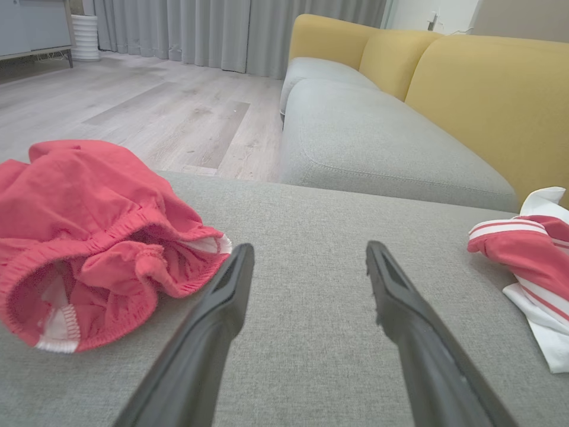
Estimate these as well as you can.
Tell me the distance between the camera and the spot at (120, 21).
327.2 cm
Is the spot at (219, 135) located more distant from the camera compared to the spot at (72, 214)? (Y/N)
Y
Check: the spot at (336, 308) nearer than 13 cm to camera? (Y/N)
N
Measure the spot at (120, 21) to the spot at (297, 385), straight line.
418.4 cm
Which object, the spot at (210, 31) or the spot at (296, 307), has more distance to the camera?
the spot at (210, 31)
